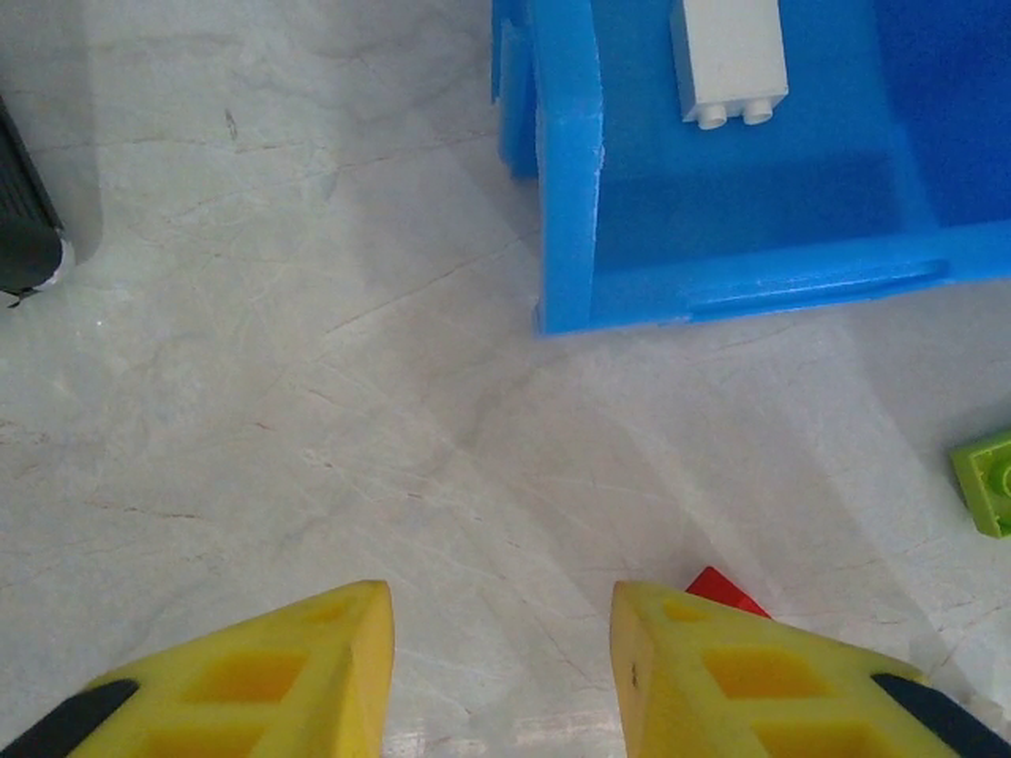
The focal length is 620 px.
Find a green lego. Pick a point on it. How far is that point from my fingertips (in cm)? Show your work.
Where the fingertips would meet: pixel (501, 615), depth: about 9.3 cm
Green lego: pixel (981, 461), depth: about 21.5 cm
Ahead = object depth - fingertip depth = 21.5 - 9.3 = 12.2 cm
Right of the fingertips: about 17.0 cm
Down from the fingertips: about -0.7 cm
Straight-line distance = sqrt(ahead^2 + right^2 + down^2) = sqrt(12.2^2 + 17.0^2 + (-0.7)^2) = 20.9 cm
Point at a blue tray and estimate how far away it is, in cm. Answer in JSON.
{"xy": [869, 193], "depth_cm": 21.9}
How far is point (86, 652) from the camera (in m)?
0.218
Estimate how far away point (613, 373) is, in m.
0.222
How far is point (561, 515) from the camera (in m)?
0.221
